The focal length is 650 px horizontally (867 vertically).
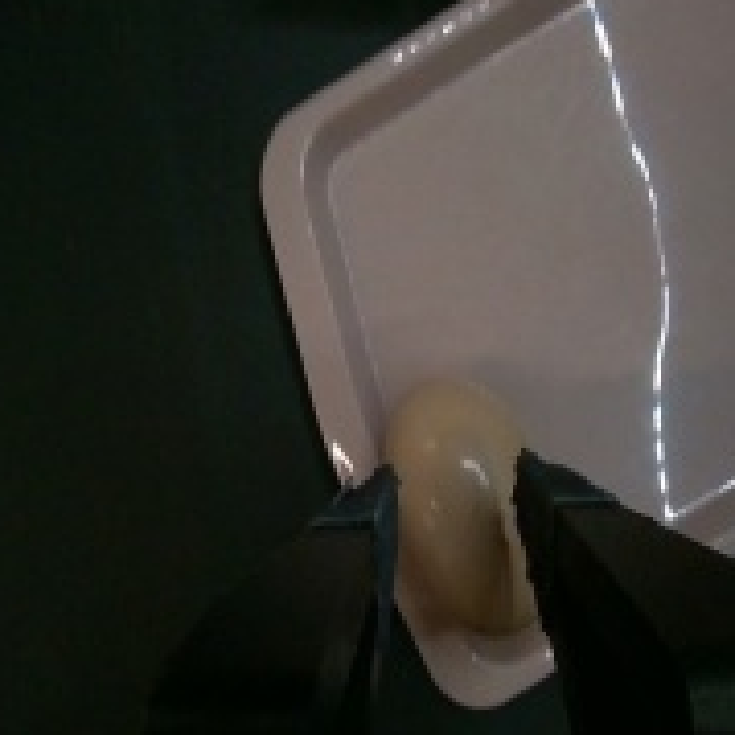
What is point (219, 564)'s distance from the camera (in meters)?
0.178

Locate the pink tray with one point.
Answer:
(679, 219)

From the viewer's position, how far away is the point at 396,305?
17.6 centimetres

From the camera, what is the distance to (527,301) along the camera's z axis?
0.572 feet

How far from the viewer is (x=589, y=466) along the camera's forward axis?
170mm

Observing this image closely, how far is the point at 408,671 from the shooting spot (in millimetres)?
173

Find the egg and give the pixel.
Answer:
(453, 507)
